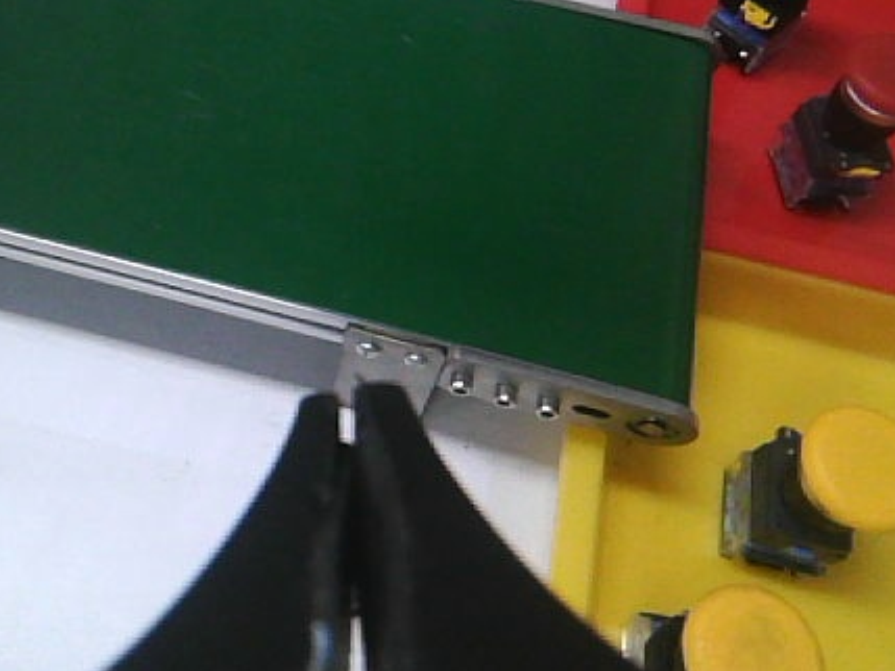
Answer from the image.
How far are you from the yellow button @ 862,465? Measure from the fingertips. In m, please. -> Estimated at 0.246 metres.
